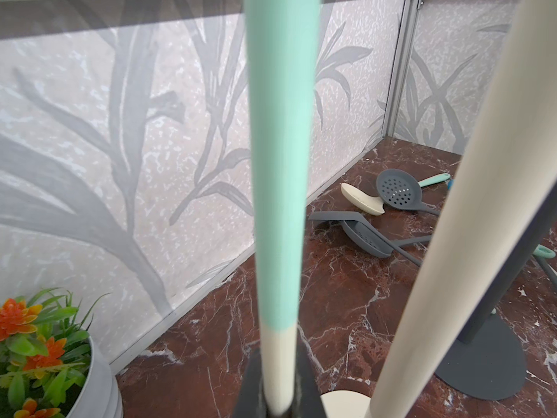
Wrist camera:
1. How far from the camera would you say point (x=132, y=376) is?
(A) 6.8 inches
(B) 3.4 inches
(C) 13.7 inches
(C) 13.7 inches
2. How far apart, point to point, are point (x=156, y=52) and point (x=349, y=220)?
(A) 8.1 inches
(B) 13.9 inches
(B) 13.9 inches
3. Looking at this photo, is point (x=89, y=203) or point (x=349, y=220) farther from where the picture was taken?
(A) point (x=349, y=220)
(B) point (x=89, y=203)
(A) point (x=349, y=220)
